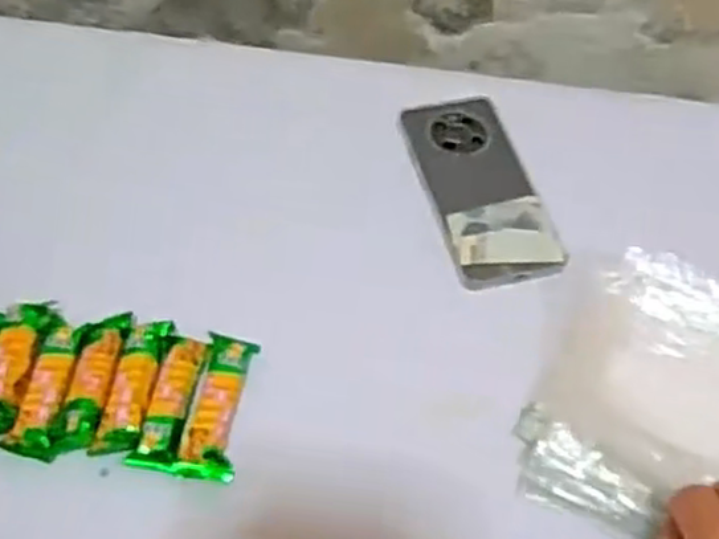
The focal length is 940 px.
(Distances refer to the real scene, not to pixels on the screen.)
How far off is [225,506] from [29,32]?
43.1 cm

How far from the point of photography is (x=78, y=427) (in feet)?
1.722

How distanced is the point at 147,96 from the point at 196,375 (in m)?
0.278

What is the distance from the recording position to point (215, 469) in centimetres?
52.8

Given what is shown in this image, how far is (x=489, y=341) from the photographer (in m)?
0.593

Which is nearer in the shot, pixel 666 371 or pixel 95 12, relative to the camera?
pixel 666 371

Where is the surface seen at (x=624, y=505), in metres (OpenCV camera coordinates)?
(0.147, 0.131, 0.521)

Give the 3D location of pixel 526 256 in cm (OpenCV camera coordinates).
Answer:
(11.1, -0.9, 62.5)

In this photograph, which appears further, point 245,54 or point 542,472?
point 245,54

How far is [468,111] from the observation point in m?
0.692

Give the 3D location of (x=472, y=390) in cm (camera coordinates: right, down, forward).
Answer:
(6.9, 7.3, 57.4)

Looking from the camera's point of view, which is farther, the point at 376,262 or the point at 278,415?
the point at 376,262

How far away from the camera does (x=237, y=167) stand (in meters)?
0.710

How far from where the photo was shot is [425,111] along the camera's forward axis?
0.689m

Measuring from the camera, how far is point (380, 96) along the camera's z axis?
0.724 metres

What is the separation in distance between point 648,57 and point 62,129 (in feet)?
1.714

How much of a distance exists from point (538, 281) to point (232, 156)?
25.2cm

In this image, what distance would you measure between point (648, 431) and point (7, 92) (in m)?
0.516

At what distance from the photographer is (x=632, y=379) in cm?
55.7

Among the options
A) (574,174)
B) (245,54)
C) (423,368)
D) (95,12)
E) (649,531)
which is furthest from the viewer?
(95,12)

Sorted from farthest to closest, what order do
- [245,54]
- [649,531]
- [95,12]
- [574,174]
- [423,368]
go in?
1. [95,12]
2. [245,54]
3. [574,174]
4. [423,368]
5. [649,531]

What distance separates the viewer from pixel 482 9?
86.7 centimetres

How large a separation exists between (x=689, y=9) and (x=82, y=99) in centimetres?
52.8
